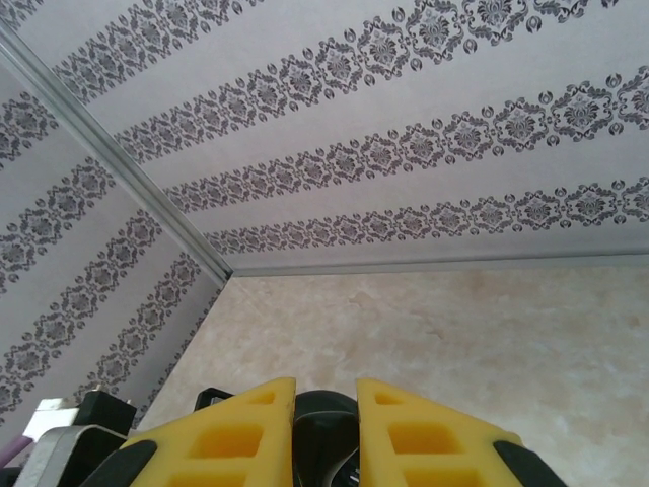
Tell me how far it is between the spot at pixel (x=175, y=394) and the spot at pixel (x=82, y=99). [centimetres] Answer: The segment joining the spot at pixel (x=175, y=394) and the spot at pixel (x=82, y=99) has a length of 56 cm.
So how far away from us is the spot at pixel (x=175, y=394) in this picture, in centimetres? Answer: From where the picture was taken, the spot at pixel (x=175, y=394) is about 73 cm away.
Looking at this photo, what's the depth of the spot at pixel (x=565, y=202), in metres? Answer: From the viewpoint of this photo, the spot at pixel (x=565, y=202) is 0.51 m away.
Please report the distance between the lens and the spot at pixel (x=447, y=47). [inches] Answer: The z-distance from the camera to the spot at pixel (x=447, y=47) is 17 in.
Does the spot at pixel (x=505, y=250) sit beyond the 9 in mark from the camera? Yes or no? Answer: yes
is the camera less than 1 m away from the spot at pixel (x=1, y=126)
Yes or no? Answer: yes
